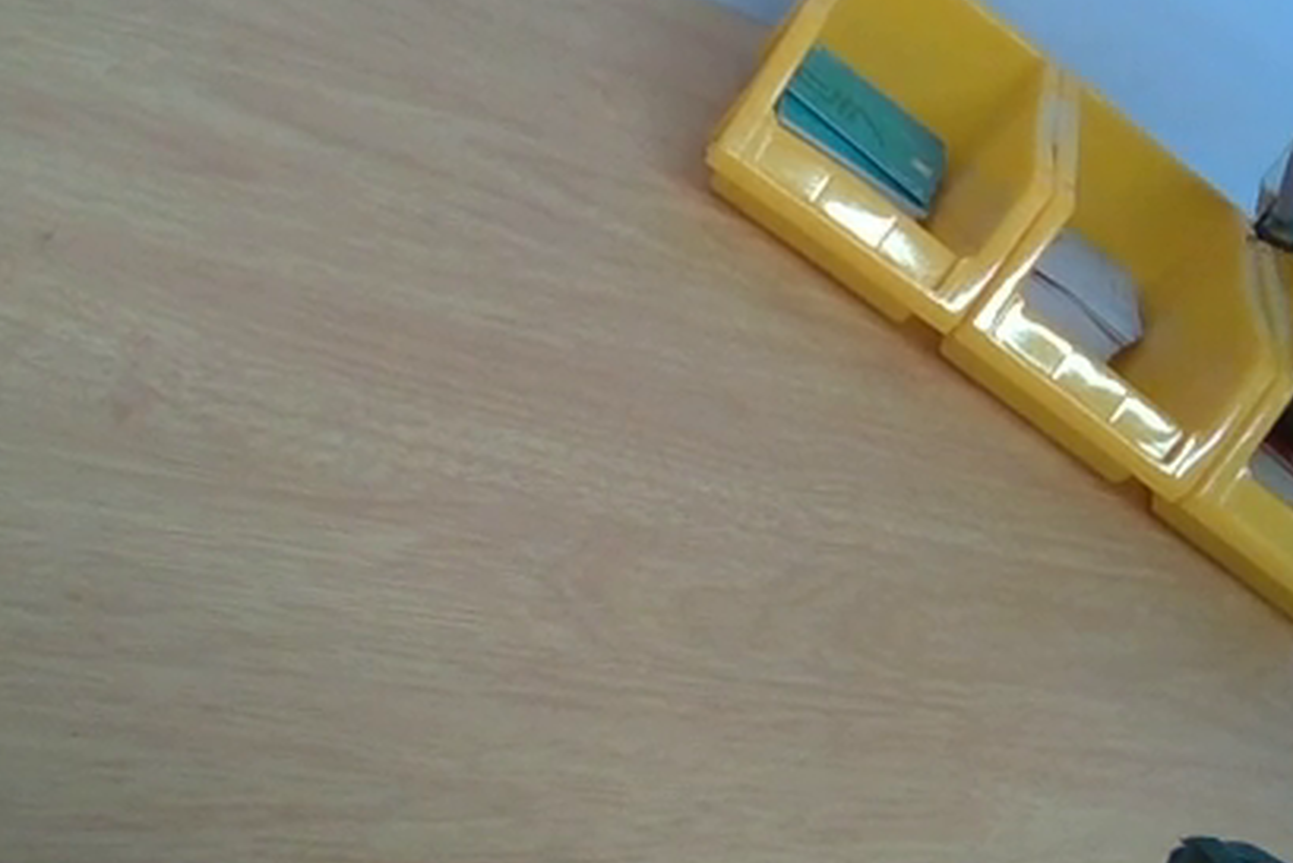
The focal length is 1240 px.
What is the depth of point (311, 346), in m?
0.355
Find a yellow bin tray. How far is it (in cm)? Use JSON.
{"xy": [1155, 415], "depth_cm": 50.6}
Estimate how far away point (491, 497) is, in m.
0.355
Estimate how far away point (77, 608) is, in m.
0.275
